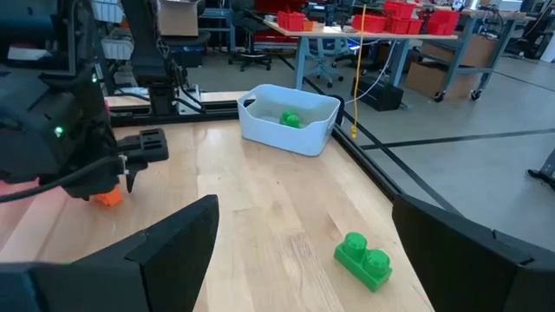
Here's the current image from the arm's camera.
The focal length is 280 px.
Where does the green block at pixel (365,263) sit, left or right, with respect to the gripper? right
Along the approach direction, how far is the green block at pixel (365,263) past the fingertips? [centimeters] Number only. 16.1
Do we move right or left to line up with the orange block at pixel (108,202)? left
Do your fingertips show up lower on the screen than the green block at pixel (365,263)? no
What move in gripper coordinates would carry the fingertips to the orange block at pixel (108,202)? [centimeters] 25.5 left, 14.5 down, 25.4 forward
